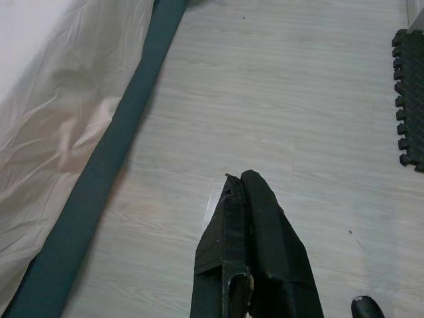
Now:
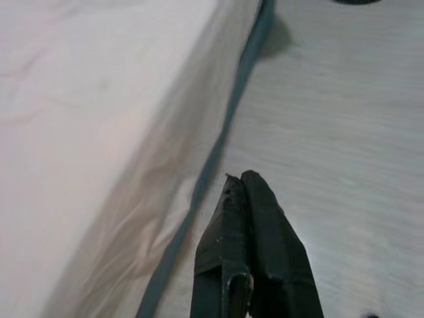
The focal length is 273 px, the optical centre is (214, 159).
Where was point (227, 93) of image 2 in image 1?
[144, 24]
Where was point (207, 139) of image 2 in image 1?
[126, 64]
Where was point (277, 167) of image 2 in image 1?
[203, 98]
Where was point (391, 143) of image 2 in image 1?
[301, 71]
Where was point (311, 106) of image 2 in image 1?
[233, 45]
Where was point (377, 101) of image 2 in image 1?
[290, 38]
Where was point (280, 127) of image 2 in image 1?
[206, 65]
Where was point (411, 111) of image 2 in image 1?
[317, 44]
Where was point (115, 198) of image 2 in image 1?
[30, 94]
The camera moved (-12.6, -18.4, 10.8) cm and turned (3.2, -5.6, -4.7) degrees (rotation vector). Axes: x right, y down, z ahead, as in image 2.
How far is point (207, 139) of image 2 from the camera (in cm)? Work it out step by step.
Match in image 1: (126, 64)
Lens distortion: small
With the camera's turn undone = (126, 64) rotated by (-3.2, 5.6, 4.7) degrees = (163, 77)
Disparity in y = 77 - 139 = -62 px
Pixels from centre = 77 - 159 = -82 px
Depth = (focal length * move down - pixels from centre * move ahead) / disparity = (273 * (-18.4) - (-82) * 10.8) / (-62) = (-5023.2 - (-885.6)) / (-62) = -4137.6 / (-62) = 66.7 cm
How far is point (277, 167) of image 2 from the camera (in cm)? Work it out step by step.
Match in image 1: (203, 98)
Lens distortion: small
With the camera's turn undone = (203, 98) rotated by (-3.2, 5.6, 4.7) degrees = (234, 114)
Disparity in y = 114 - 167 = -53 px
Pixels from centre = 114 - 159 = -45 px
Depth = (focal length * move down - pixels from centre * move ahead) / disparity = (273 * (-18.4) - (-45) * 10.8) / (-53) = (-5023.2 - (-486)) / (-53) = -4537.2 / (-53) = 85.6 cm
